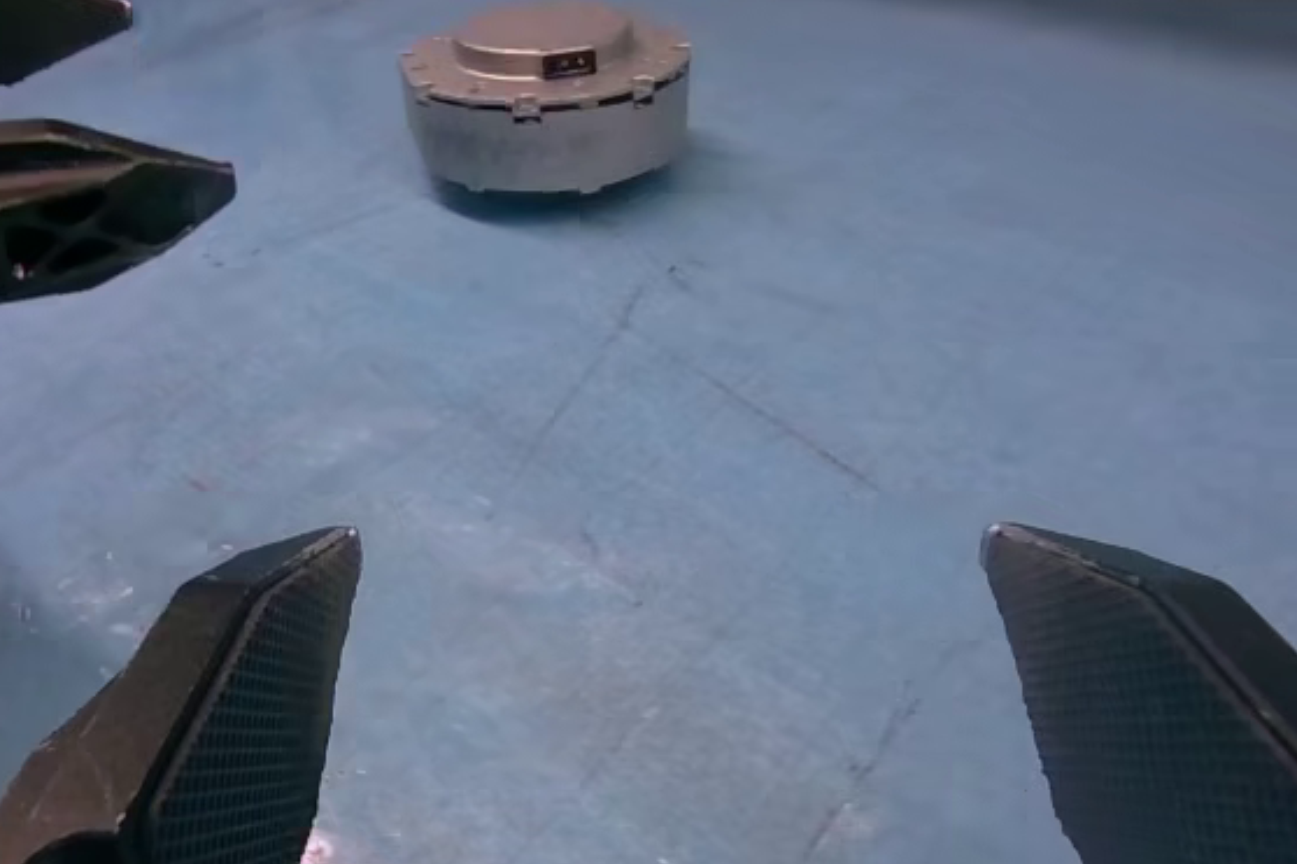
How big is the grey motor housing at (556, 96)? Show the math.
Real size ≈ 9.0 cm
Edges: (406, 96), (685, 96)
Apparent size = 685 - 406 = 279 px
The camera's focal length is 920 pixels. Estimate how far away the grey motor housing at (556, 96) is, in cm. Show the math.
Distance = focal length × real size / apparent size = 920 × 9.0 / 279 = 29.7 cm
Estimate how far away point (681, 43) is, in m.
0.30
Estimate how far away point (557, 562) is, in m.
0.19
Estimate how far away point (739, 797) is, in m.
0.15
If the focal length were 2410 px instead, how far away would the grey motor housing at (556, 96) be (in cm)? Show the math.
Distance = focal length × real size / apparent size = 2410 × 9.0 / 279 = 77.7 cm
